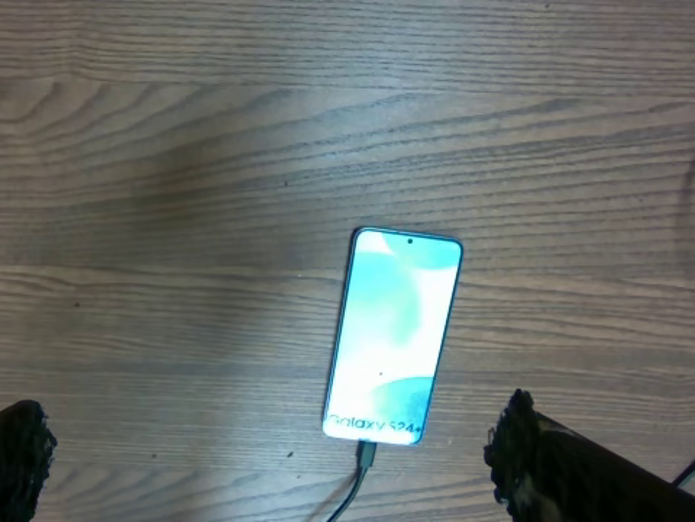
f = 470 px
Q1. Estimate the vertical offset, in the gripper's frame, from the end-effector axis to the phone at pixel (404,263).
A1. The up/down move of the end effector in its own frame that lines it up with the phone at pixel (404,263) is 69 mm down.

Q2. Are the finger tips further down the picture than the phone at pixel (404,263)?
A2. Yes.

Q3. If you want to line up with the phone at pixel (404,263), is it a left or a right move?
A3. For alignment with the phone at pixel (404,263), the direction of travel is right.

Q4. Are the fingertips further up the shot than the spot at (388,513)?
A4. Yes.

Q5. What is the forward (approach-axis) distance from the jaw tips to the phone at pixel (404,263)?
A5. To be level with the phone at pixel (404,263), the gripper must still advance 216 mm.

